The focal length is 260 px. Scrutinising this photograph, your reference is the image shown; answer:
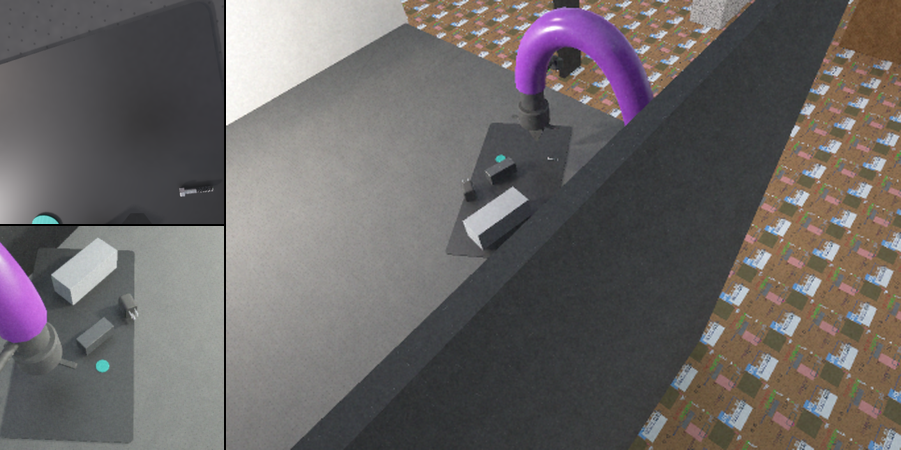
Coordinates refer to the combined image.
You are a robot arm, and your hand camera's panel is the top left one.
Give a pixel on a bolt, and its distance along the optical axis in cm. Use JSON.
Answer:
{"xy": [194, 190], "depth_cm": 19.3}

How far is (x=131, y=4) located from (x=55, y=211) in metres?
0.174

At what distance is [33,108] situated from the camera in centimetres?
19.1

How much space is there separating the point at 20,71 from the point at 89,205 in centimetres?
11.9

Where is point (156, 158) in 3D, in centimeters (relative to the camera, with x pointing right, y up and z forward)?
(3.4, -3.6, 19.3)

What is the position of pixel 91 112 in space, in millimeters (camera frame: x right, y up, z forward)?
(-14, -1, 187)

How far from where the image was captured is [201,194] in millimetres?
199

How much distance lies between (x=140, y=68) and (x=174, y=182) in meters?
0.094

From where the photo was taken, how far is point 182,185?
0.198 metres

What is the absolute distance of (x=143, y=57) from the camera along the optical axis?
0.169m

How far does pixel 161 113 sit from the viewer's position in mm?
180

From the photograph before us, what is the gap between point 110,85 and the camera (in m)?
0.178

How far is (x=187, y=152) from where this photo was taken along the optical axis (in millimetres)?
188

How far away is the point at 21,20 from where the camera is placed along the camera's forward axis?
174mm
